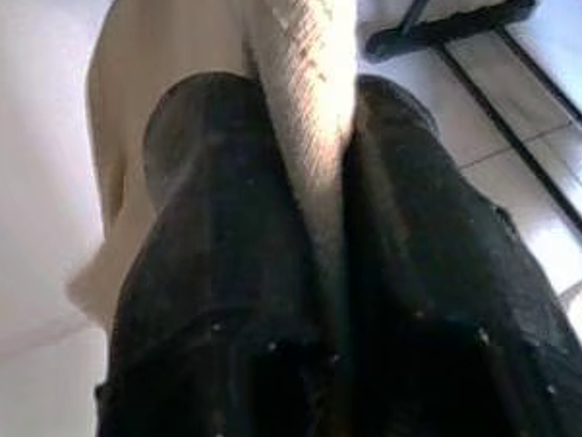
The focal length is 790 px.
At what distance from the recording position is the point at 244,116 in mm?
69

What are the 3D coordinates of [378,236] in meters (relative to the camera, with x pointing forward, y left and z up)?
(0.063, -0.007, -0.001)

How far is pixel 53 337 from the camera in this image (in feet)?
2.797

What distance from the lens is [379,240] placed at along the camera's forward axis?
0.207 feet

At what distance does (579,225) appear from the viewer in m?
1.134

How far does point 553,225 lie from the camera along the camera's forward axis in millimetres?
1121

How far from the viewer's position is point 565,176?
46.40 inches

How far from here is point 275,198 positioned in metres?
0.063

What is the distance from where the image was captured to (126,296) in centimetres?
6.4

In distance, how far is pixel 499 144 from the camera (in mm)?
1180
